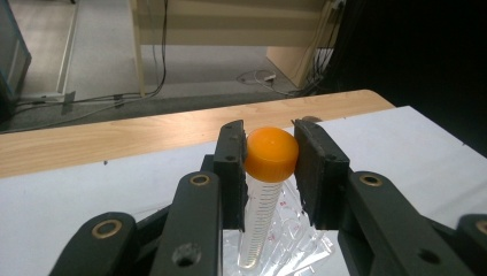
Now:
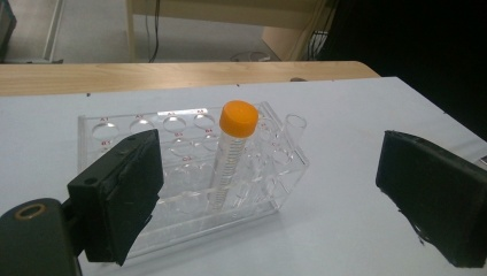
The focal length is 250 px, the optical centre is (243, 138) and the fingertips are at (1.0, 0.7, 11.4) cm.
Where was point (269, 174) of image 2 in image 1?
[293, 268]
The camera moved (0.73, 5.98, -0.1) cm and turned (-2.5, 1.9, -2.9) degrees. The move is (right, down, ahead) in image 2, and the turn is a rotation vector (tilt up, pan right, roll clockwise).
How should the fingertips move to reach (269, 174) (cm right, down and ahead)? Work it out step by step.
In image 1: (293, 268)
Lens distortion: small
Without the rotation = (293, 268) rotated by (2.5, -1.9, 2.9) degrees = (277, 256)
Shift in y = 256 - 174 = 82 px
Pixels from centre = 256 - 138 = 118 px
Depth = (focal length × move down - pixels from centre × move ahead) / shift = (250 × 5.98 - 118 × (-0.1)) / 82 = (1495 - (-11.8)) / 82 = 1506.8 / 82 = 18.4 cm
Right of the camera = (x - centre x) × depth / focal length = (269 - 243) × 18.4 / 250 = 1.9 cm
Down from the camera = (y - centre y) × depth / focal length = (174 - 138) × 18.4 / 250 = 2.6 cm
From the fingertips = (right, down, depth) - fingertips = (1.9, 2.6, 18.4) - (1.0, 0.7, 11.4) = (0.9, 1.9, 7.0) cm
Between the fingers? no
